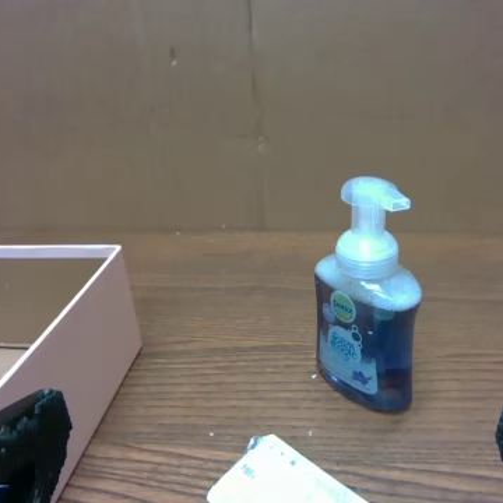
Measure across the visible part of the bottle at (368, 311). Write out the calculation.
Physical size ≈ 16.8 cm
Edge pixels: (368, 178), (368, 407)
Size in pixels = 407 − 178 = 229 px
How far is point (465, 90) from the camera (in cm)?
52.6
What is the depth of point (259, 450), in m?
0.271
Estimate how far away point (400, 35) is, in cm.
51.0
